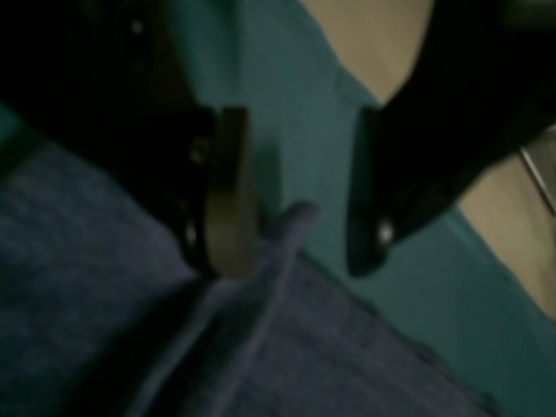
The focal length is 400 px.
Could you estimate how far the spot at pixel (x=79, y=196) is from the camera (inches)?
5.1 in
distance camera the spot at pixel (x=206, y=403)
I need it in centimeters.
12.8 cm
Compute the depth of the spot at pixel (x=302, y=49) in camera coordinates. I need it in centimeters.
25.7 cm
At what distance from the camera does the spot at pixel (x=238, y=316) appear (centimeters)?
14.7 cm
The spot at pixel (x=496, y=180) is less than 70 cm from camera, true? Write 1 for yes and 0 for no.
1
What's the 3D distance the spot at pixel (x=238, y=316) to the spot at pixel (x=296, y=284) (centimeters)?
4.8 cm
